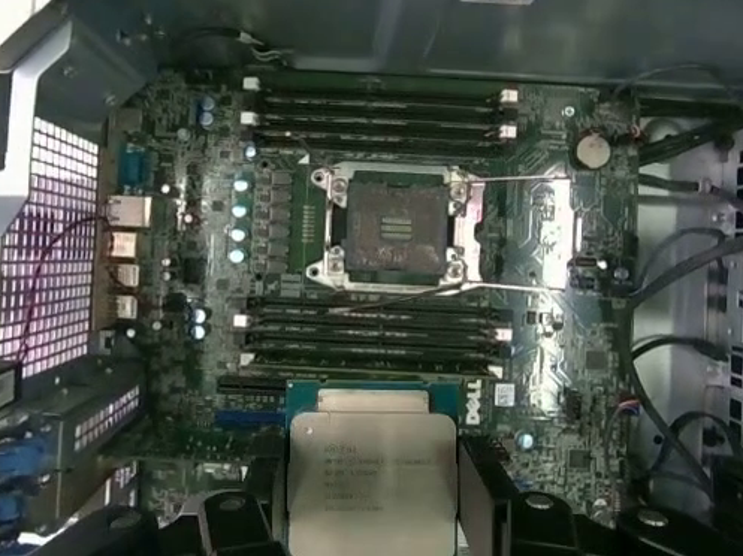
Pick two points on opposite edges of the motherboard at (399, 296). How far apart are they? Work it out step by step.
Actual size: about 29.5 cm
Endpoints: (113, 295), (620, 297)
Size in pixels = sqrt((620 - 113)^2 + (297 - 295)^2) = 507 px
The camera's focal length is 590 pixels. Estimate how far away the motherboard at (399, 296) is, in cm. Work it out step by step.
Depth = focal length * actual size / size in pixels = 590 * 29.5 / 507 = 34.3 cm
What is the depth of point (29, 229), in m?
0.246
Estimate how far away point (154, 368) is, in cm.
34.8
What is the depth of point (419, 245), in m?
0.348
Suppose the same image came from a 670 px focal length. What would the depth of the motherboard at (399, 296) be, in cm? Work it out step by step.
Depth = focal length * actual size / size in pixels = 670 * 29.5 / 507 = 39.0 cm
